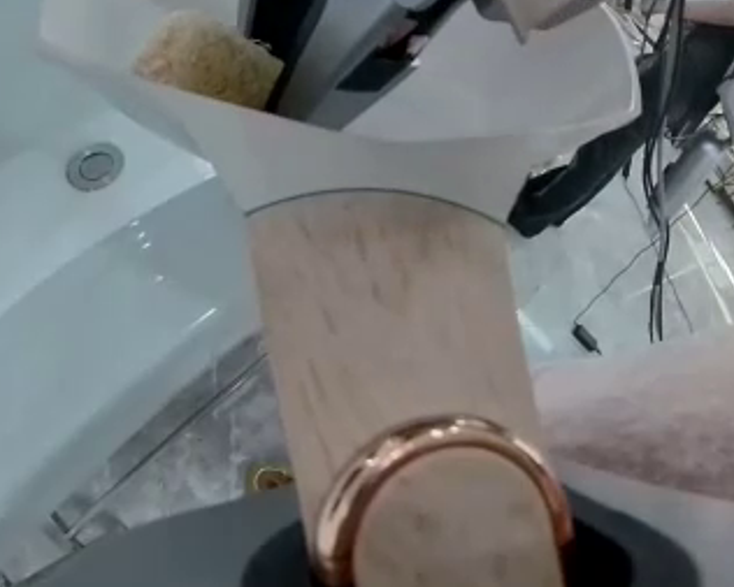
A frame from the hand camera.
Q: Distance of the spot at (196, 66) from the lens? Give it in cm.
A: 11.4 cm.
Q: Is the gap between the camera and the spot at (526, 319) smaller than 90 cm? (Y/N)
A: N.
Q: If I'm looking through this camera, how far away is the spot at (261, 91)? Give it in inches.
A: 5.1 in.
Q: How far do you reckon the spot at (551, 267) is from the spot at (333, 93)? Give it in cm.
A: 144.3 cm.
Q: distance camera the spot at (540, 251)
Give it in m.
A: 1.343 m.
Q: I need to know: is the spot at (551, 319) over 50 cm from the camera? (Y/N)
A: Y.
